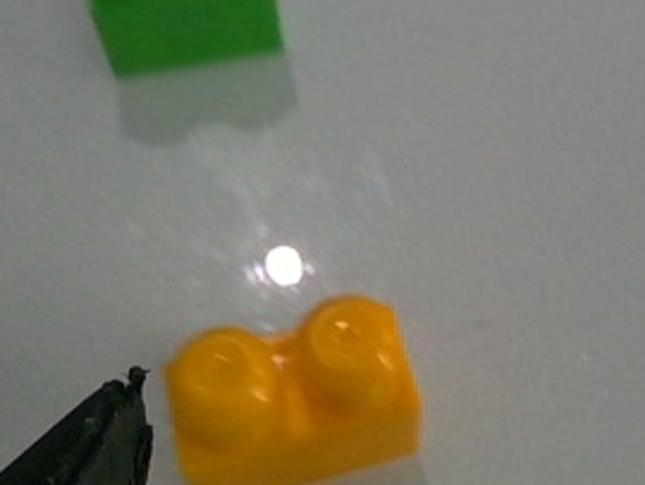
<question>In the real world, how wide is the orange-yellow two-stud plastic block near column 292, row 402? I need it in mm. A rough figure will do.</question>
<answer>about 59 mm</answer>
<question>How far is the orange-yellow two-stud plastic block near column 292, row 402 from me, looking through this camera? I need it in mm. A rough figure will do.</question>
<answer>about 238 mm</answer>
